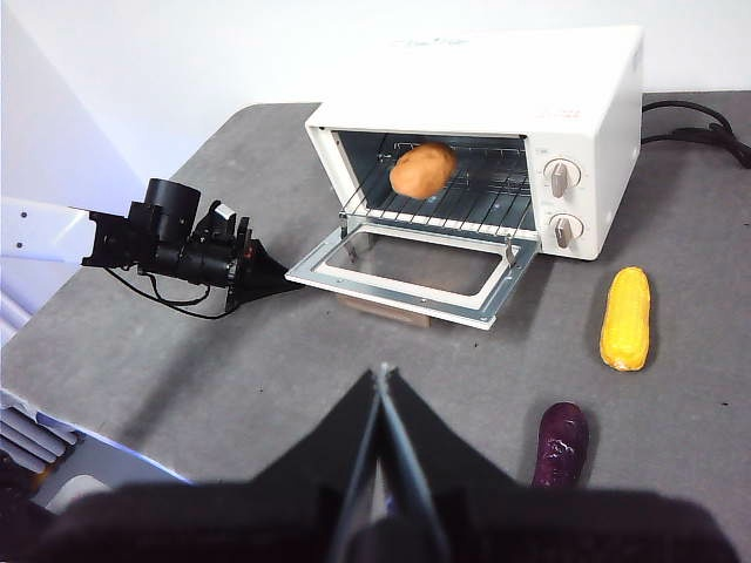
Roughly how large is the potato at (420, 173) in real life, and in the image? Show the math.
Physical size ≈ 8.4 cm
Edges: (400, 193), (448, 146)
Apparent size = √((448 − 400)² + (193 − 146)²) = 67 px
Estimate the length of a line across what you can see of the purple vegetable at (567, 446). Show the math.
Physical size ≈ 4.2 cm
Edges: (538, 442), (586, 449)
Apparent size = √((586 − 538)² + (449 − 442)²) = 49 px
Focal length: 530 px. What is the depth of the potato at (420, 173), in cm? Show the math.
Depth = focal length × physical size ÷ apparent size = 530 × 8.4 ÷ 67 = 66.4 cm
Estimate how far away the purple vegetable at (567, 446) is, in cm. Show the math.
Depth = focal length × physical size ÷ apparent size = 530 × 4.2 ÷ 49 = 45.4 cm
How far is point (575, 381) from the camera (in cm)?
55.6
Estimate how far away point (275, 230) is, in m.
0.890
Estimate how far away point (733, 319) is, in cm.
55.1
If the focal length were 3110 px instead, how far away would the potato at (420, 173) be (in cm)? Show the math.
Depth = focal length × physical size ÷ apparent size = 3110 × 8.4 ÷ 67 = 389.9 cm
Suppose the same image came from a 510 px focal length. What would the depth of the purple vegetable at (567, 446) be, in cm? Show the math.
Depth = focal length × physical size ÷ apparent size = 510 × 4.2 ÷ 49 = 43.7 cm
